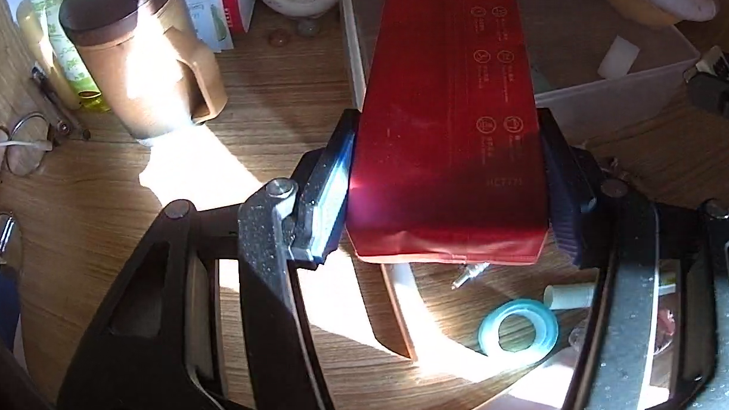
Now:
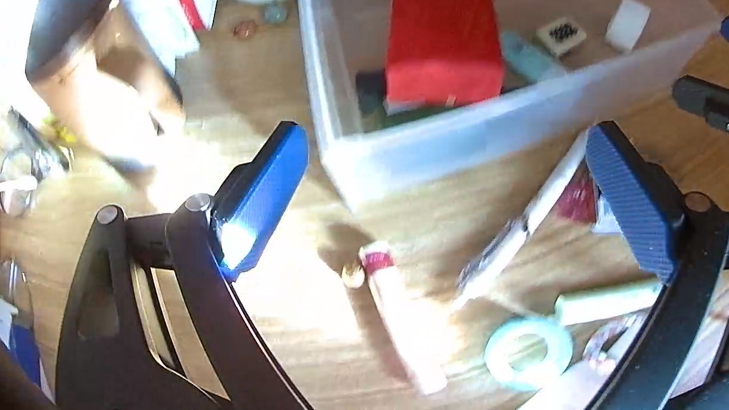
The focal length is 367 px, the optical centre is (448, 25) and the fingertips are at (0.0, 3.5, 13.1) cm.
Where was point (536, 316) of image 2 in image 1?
[527, 302]
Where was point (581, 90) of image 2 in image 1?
[571, 107]
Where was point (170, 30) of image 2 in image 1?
[214, 26]
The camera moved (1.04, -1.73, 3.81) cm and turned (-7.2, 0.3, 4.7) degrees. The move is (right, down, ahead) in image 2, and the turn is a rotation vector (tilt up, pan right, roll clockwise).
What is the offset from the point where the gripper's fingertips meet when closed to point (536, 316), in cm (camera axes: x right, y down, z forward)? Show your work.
Same point in image 1: (527, 302)
Lens distortion: too large to triangulate
Depth ≈ 13.8 cm
Right of the camera ≈ 4.5 cm
Down from the camera ≈ 14.8 cm
From the fingertips = (right, down, depth) - fingertips = (4.5, 14.8, 13.8) - (0.0, 3.5, 13.1) = (4.5, 11.3, 0.7) cm
Would the fingertips close on that exact spot? no
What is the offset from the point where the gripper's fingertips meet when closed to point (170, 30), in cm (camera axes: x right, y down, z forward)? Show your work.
Same point in image 1: (214, 26)
Lens distortion: too large to triangulate
Depth ≈ 21.0 cm
Right of the camera ≈ -20.1 cm
Down from the camera ≈ 0.4 cm
From the fingertips = (right, down, depth) - fingertips = (-20.1, 0.4, 21.0) - (0.0, 3.5, 13.1) = (-20.1, -3.1, 7.9) cm
Would the fingertips close on that exact spot? no
